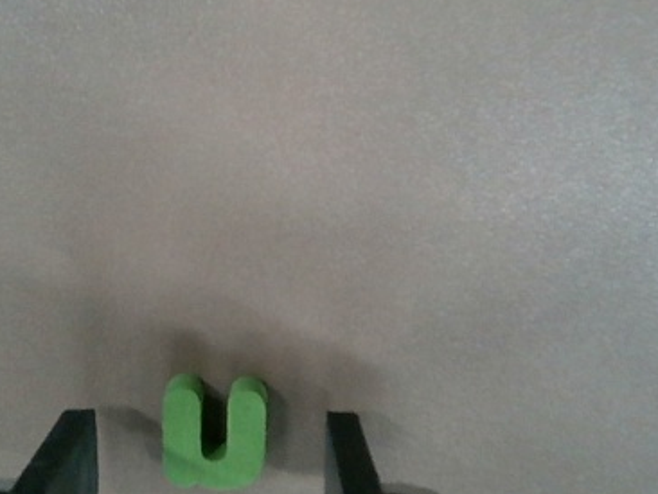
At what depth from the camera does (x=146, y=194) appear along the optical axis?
149 mm

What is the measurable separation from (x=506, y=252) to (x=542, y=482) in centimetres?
5.5

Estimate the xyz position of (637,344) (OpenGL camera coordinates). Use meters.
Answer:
(0.068, -0.021, -0.163)

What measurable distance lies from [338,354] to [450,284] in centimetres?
2.9

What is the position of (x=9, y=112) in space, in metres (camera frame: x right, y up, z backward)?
(-0.069, 0.029, -0.143)

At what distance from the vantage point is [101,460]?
162 mm

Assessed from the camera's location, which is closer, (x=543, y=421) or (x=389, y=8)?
(x=389, y=8)

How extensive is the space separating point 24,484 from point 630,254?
0.431 ft

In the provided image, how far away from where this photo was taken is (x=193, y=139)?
0.483 ft

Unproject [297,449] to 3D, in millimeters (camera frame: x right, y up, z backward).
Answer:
(-8, -47, -164)

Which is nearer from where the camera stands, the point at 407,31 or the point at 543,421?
the point at 407,31

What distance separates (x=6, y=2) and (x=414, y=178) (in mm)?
95

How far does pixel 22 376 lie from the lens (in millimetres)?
156

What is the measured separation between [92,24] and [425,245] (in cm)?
8.6

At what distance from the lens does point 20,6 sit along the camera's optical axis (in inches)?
5.47

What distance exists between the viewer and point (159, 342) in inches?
6.16

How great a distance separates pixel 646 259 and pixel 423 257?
4.8 centimetres

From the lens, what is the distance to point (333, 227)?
0.153 meters

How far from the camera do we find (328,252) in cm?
15.4

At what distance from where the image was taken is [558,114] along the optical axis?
0.151 metres
